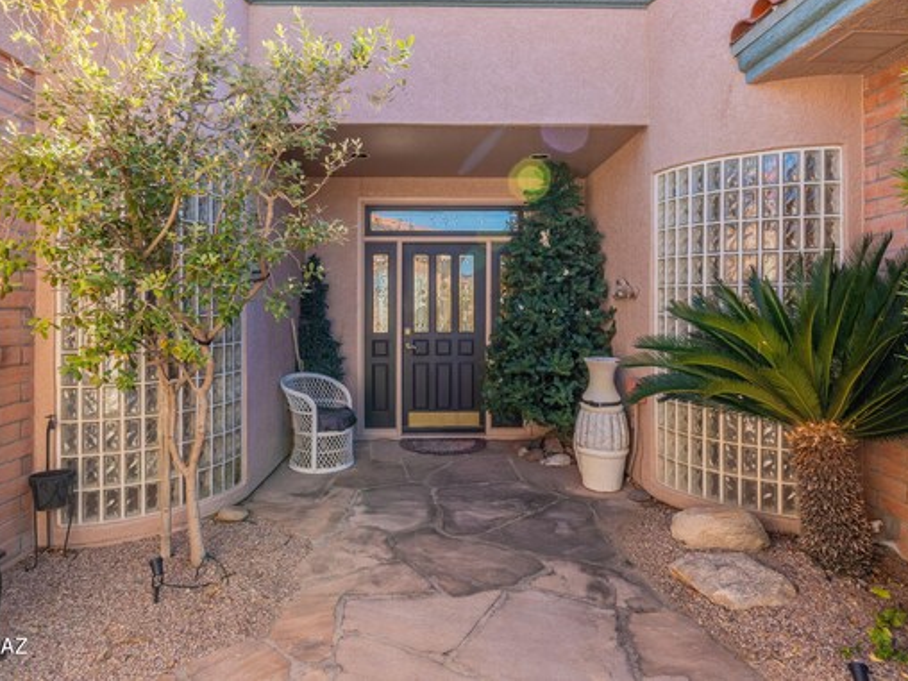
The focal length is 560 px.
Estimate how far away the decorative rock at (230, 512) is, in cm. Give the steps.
Opposite edges: (215, 514), (249, 514)
True size ≈ 24.1 cm
Size in the image = 249 - 215 = 34 px
Depth = focal length * true size / size in the image = 560 * 24.1 / 34 = 396.9 cm
